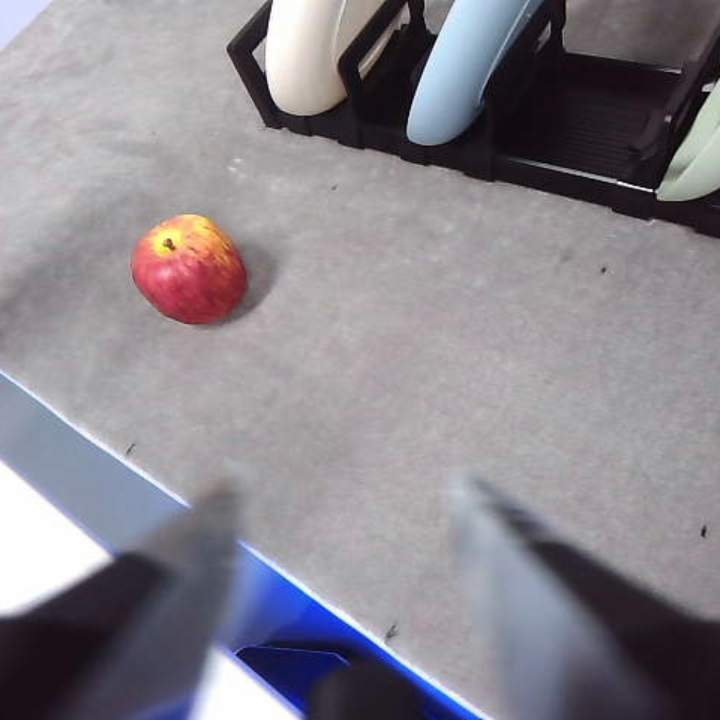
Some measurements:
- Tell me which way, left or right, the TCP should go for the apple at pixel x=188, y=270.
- Left.
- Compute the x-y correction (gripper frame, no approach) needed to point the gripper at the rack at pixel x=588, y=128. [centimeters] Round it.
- Right 16cm; up 5cm.
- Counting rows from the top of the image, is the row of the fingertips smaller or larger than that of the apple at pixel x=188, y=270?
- Larger.
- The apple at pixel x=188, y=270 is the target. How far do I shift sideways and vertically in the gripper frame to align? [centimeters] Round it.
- Left 11cm; down 4cm.
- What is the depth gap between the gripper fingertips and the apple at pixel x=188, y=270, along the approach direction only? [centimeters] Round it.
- 32cm.
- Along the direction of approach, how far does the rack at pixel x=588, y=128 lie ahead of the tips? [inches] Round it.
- 15in.
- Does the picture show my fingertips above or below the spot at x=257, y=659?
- Above.
